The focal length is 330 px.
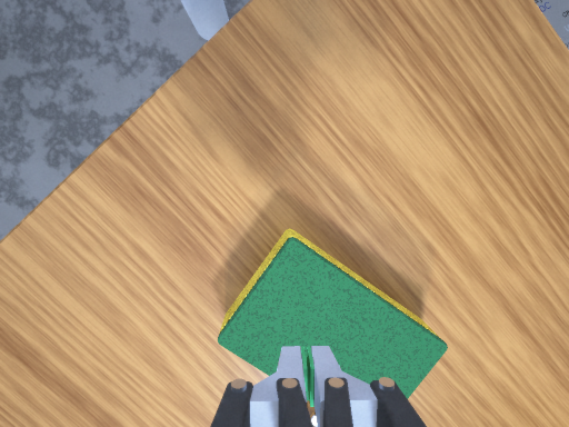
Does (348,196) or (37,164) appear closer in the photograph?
(348,196)

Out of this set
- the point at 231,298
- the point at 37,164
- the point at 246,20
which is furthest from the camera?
the point at 37,164

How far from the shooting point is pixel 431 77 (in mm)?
198

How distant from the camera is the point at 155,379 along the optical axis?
0.217 meters

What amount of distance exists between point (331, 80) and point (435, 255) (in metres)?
0.129

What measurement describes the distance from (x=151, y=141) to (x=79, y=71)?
87.6 cm

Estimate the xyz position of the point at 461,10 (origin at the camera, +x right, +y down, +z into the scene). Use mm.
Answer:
(105, -120, 193)

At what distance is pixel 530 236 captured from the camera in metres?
0.214

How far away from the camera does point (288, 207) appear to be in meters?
0.205

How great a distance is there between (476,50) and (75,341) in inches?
12.20

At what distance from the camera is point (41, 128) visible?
0.878m

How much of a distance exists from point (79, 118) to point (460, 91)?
0.964 metres

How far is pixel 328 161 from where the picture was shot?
7.96 inches

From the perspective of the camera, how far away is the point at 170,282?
0.684 ft

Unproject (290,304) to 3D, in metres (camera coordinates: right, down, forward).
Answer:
(0.003, 0.050, 0.179)

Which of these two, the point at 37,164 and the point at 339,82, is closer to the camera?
the point at 339,82

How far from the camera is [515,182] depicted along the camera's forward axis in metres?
0.209

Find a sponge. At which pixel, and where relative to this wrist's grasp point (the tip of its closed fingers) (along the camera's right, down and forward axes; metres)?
(327, 316), offset (0.016, 0.000, 0.057)
